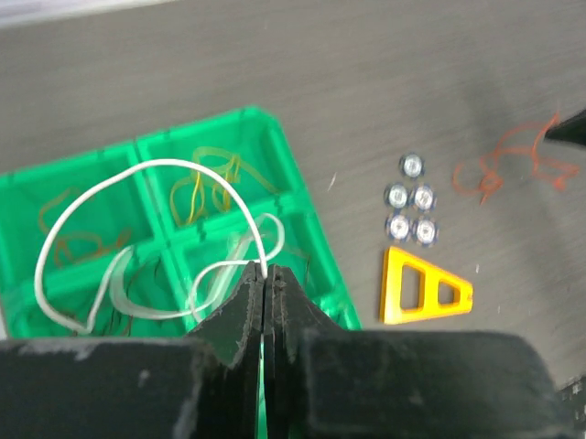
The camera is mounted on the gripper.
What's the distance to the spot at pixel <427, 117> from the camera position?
I'd estimate 61.1 cm.
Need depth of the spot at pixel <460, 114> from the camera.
It's roughly 62.6 cm from the lens.
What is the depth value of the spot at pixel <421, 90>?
It's about 62.0 cm away.
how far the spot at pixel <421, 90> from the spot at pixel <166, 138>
Roughly 40.4 cm.
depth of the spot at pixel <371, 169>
Estimated at 56.9 cm.
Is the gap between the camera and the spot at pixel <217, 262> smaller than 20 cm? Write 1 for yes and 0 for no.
0
